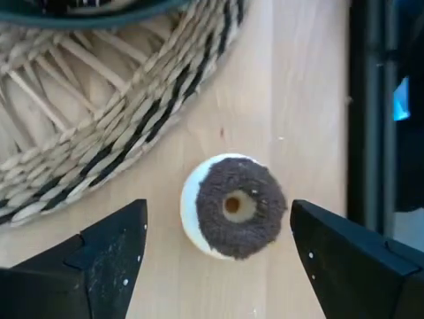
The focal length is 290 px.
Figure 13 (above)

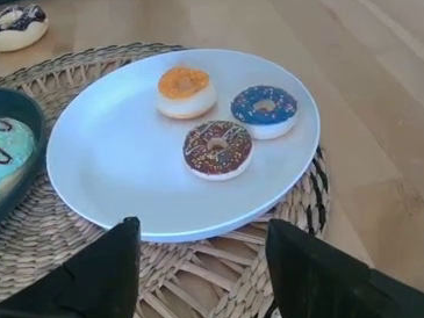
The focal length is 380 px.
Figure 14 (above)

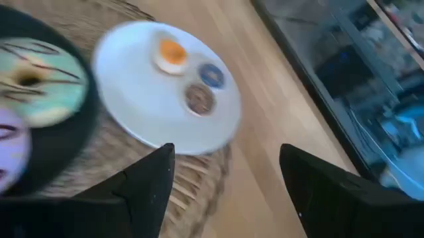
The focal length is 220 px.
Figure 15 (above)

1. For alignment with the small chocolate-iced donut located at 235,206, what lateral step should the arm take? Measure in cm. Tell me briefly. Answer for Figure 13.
About 1.2 cm to the right, I think.
